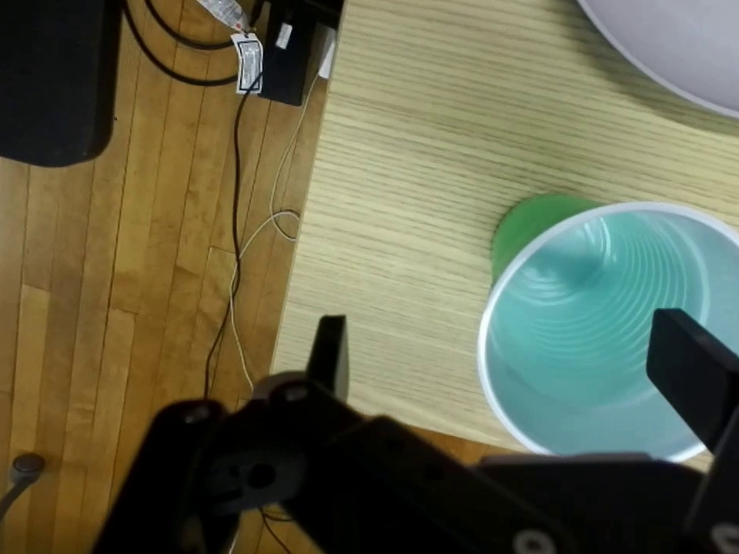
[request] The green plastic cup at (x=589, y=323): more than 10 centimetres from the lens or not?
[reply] yes
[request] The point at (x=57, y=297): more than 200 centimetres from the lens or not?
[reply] no
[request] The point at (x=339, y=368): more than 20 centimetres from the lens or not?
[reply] no
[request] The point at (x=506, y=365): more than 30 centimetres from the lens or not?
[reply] no
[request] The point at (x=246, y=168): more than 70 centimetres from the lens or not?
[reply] yes
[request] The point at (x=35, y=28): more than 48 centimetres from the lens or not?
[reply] no
